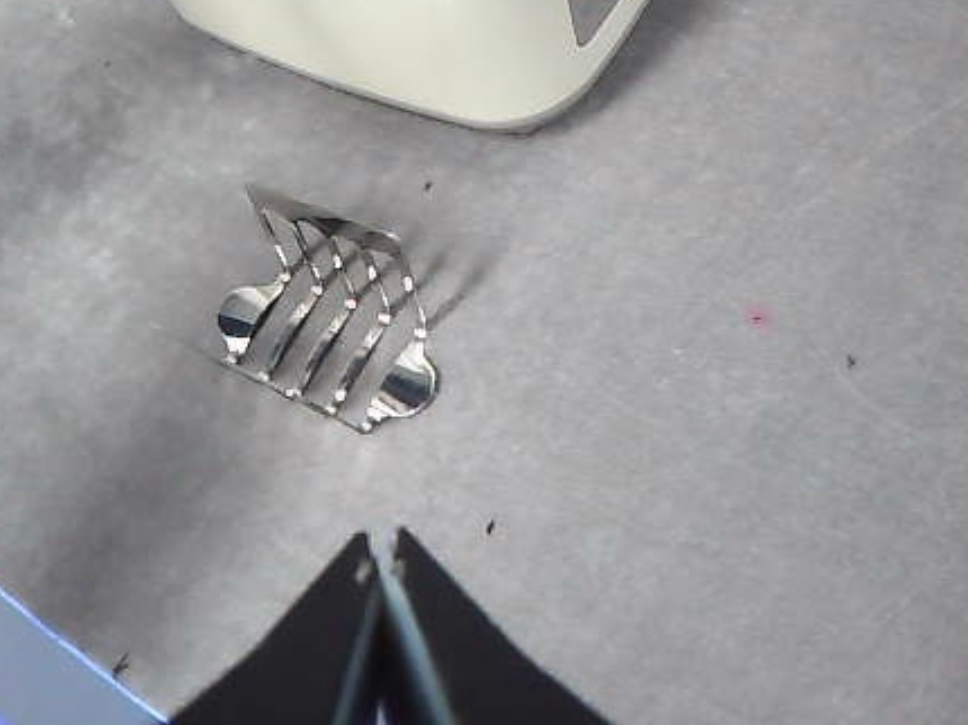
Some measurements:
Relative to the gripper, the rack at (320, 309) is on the left.
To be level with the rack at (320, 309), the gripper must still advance 33.1 cm.
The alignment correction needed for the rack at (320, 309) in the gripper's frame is 2.8 cm to the left and 7.2 cm down.
